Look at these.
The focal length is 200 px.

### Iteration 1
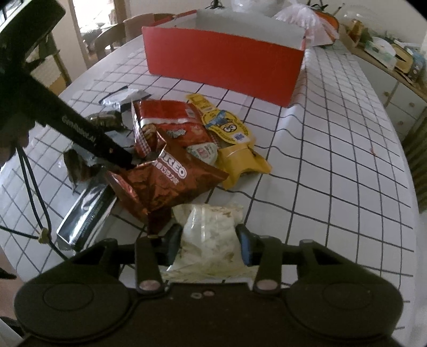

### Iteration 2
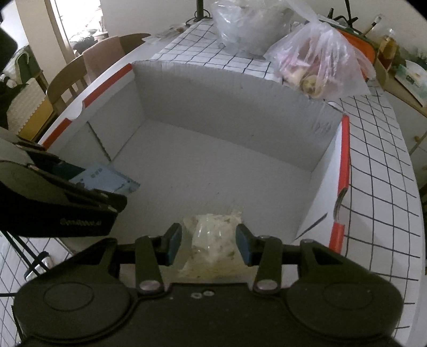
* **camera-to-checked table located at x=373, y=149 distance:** 10.6 inches.
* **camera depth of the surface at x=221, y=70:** 7.6 inches.
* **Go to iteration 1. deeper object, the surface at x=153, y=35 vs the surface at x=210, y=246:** The surface at x=153, y=35.
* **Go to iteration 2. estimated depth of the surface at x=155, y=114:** 11.5 inches.
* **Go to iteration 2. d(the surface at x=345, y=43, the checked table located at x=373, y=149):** 7.9 inches.
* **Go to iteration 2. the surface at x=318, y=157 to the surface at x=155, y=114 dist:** 9.6 inches.
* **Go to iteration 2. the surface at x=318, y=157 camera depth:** 8.5 inches.
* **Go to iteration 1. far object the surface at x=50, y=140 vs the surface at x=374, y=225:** The surface at x=50, y=140.
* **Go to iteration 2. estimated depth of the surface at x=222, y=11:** 14.0 inches.
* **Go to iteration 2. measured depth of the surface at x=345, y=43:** 8.9 inches.
